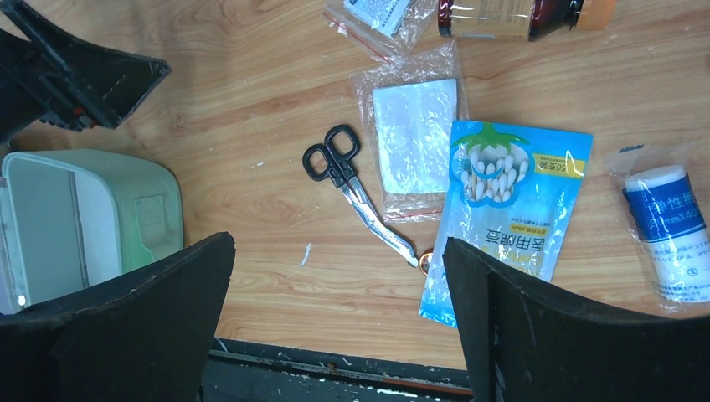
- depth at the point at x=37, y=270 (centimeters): 49.8
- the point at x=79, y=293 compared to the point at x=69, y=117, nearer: point at x=79, y=293
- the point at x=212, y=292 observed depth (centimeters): 12.6
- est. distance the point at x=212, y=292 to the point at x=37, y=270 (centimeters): 54.5
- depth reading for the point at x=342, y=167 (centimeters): 33.0
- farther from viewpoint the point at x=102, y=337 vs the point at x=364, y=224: point at x=364, y=224
